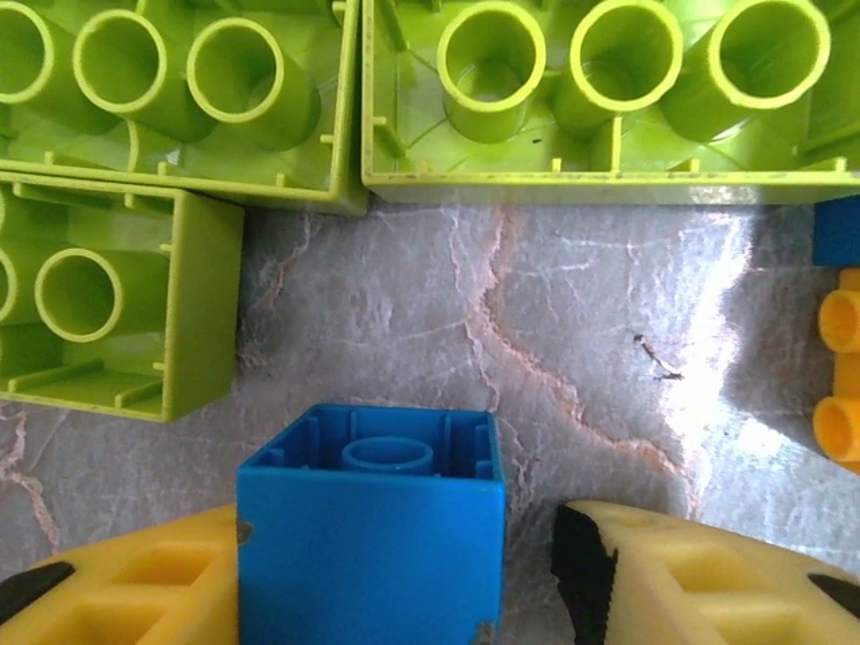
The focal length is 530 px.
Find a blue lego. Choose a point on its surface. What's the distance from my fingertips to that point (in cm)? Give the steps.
Where the fingertips would meet: at (429, 519), depth ≈ 9.4 cm
Blue lego: at (371, 507), depth ≈ 6.2 cm
Forward = object depth - fingertip depth = 6.2 - 9.4 = -3.2 cm
Right of the fingertips ≈ -0.7 cm
Down from the fingertips ≈ -1.3 cm
Distance = √(forward² + right² + down²) = √((-3.2)² + (-0.7)² + (-1.3)²) = 3.5 cm
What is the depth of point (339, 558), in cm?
6.3
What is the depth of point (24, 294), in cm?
7.5
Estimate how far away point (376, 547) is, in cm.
6.2
